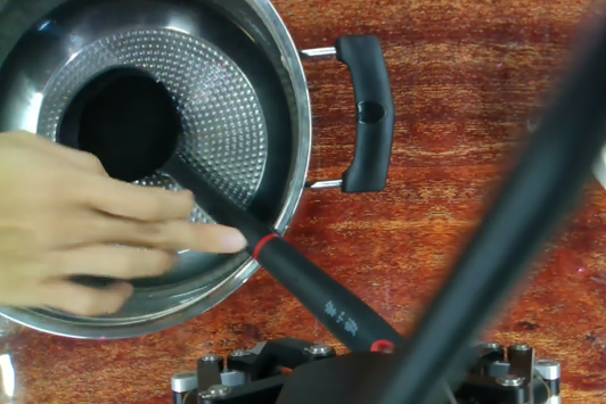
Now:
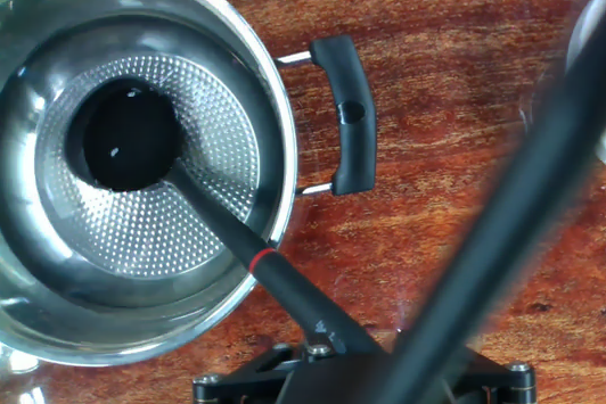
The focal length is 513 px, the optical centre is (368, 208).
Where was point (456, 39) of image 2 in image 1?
[475, 53]
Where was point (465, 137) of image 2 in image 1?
[473, 150]
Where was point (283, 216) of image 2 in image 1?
[290, 206]
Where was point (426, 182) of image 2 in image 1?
[430, 190]
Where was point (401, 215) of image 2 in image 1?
[401, 220]
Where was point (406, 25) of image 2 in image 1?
[427, 34]
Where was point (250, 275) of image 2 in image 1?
[251, 261]
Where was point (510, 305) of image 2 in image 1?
[500, 321]
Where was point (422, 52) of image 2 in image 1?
[440, 63]
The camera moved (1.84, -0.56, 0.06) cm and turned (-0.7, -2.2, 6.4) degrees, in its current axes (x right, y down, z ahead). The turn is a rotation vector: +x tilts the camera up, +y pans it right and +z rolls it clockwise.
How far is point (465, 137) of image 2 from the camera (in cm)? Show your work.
Same point in image 1: (473, 150)
Lens distortion: small
With the camera's turn undone = (473, 150) rotated by (0.7, 2.2, -6.4) degrees = (486, 131)
Disparity in x = 486 - 465 = 21 px
Pixels from centre = 486 - 368 = 118 px
Depth = (focal length * move right - pixels from centre * move ahead) / disparity = (513 * 1.84 - 118 * 0.06) / 21 = (943.92 - 7.08) / 21 = 936.84 / 21 = 44.6 cm
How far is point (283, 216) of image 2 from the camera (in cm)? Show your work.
Same point in image 1: (290, 206)
Lens distortion: small
With the camera's turn undone = (290, 206) rotated by (0.7, 2.2, -6.4) degrees = (310, 207)
Disparity in x = 310 - 283 = 27 px
Pixels from centre = 310 - 368 = -58 px
Depth = (focal length * move right - pixels from centre * move ahead) / disparity = (513 * 1.84 - (-58) * 0.06) / 27 = (943.92 - (-3.48)) / 27 = 947.4 / 27 = 35.1 cm
